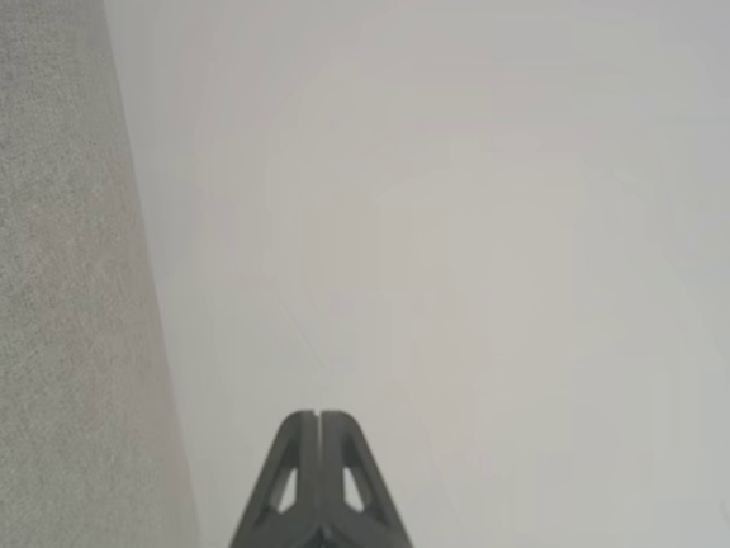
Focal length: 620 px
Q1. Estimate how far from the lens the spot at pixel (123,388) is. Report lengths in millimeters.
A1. About 351 mm from the camera.

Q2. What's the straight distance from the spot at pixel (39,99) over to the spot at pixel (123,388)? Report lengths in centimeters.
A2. It's about 16.2 cm.

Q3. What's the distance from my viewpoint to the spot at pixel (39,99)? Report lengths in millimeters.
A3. 282 mm from the camera.

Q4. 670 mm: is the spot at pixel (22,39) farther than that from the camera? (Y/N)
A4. N

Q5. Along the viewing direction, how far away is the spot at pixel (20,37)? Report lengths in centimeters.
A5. It's about 26.9 cm away.

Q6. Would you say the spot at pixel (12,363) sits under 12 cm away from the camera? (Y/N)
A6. N

